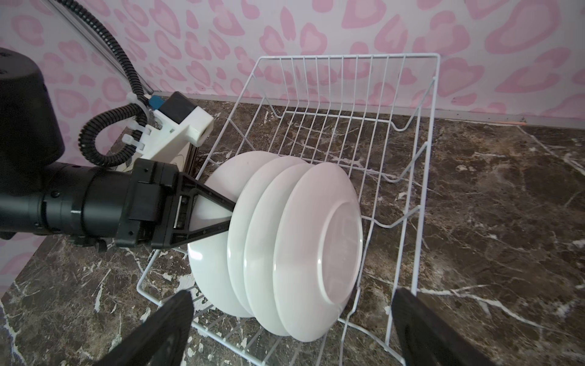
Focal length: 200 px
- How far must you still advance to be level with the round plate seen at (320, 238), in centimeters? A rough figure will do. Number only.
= 10
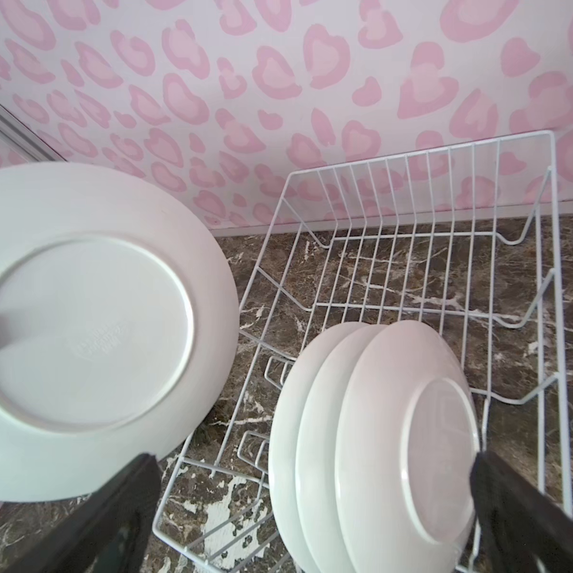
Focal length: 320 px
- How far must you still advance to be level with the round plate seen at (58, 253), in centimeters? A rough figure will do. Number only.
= 11
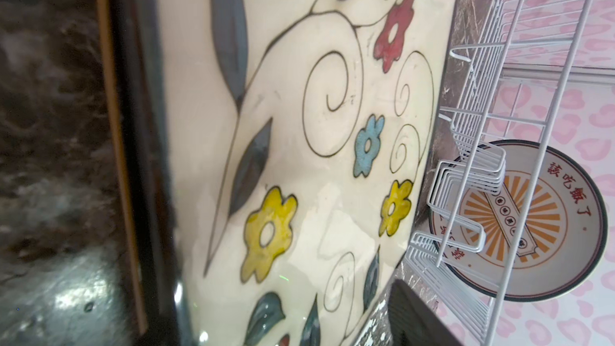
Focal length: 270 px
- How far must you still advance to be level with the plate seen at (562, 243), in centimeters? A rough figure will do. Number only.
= 16
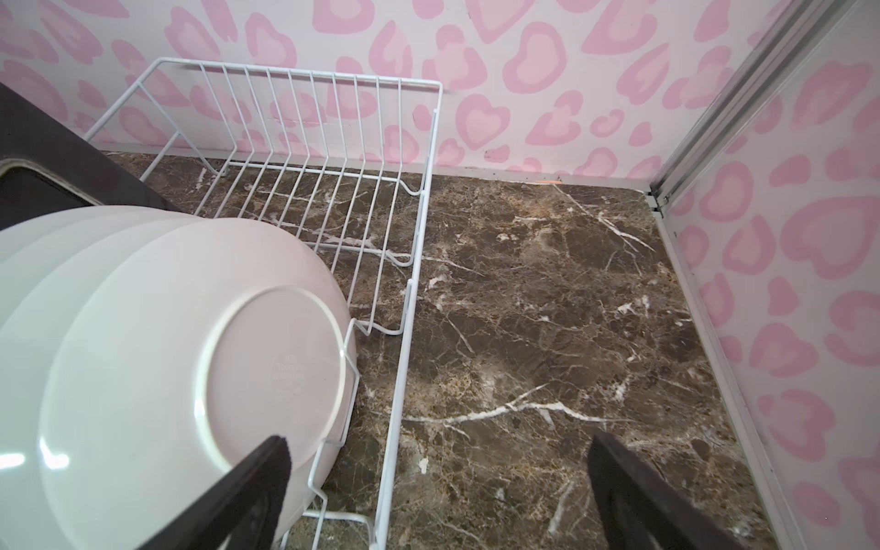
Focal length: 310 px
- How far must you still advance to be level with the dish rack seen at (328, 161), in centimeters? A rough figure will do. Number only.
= 41
